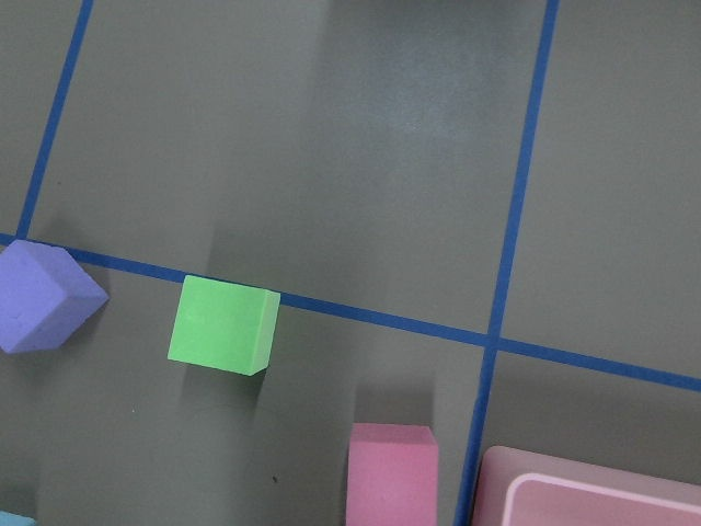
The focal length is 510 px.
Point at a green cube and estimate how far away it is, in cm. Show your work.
Location: (225, 320)
Edges: (216, 367), (233, 283)
Size in the image = sqrt((233 - 216)**2 + (367 - 283)**2) = 86 px
True size ~ 5.9 cm
Distance = focal length * true size / size in the image = 510 * 5.9 / 86 = 35.0 cm
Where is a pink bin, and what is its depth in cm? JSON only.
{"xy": [583, 499], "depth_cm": 38.8}
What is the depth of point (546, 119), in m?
0.418
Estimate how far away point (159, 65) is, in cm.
43.8
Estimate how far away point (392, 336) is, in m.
0.407
